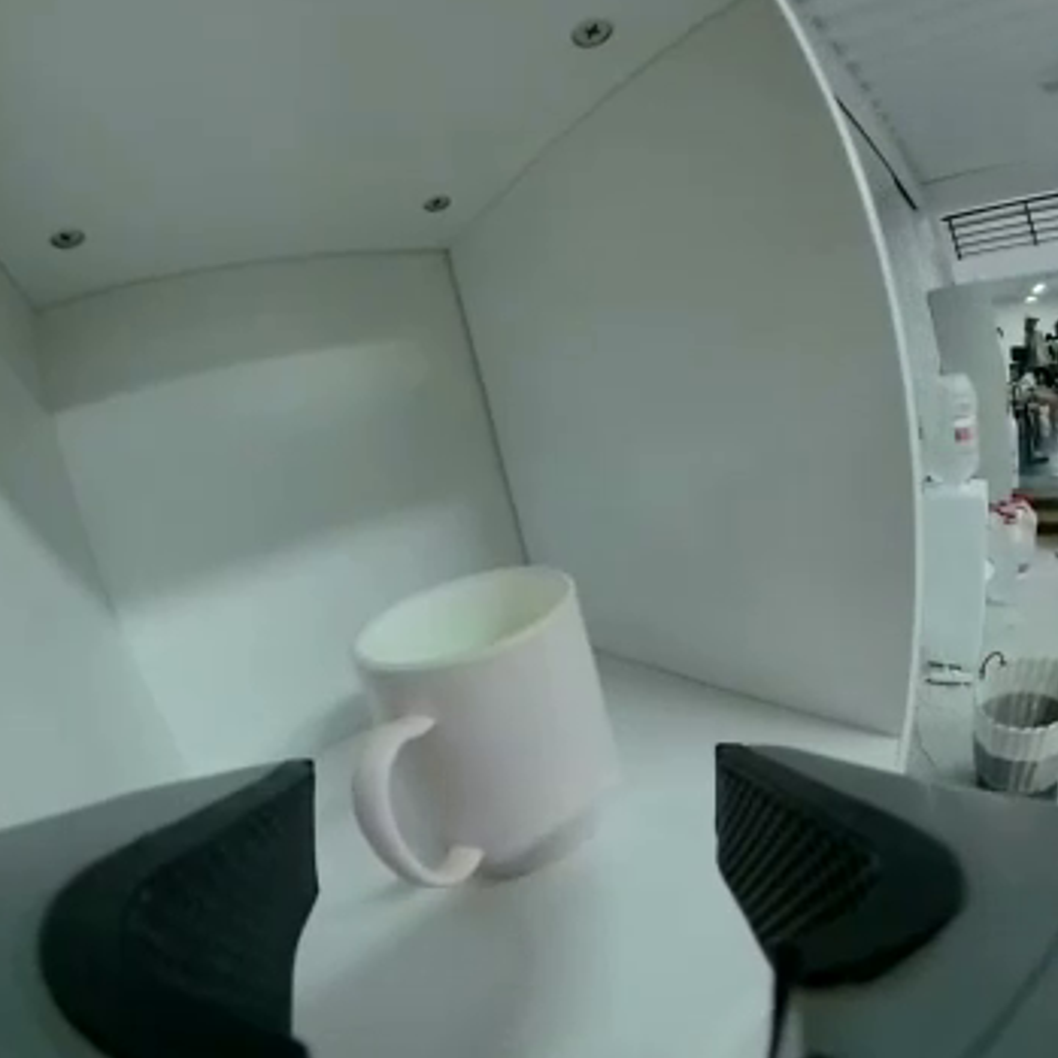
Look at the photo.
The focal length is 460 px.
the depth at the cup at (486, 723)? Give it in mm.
126
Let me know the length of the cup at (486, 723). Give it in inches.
4.3
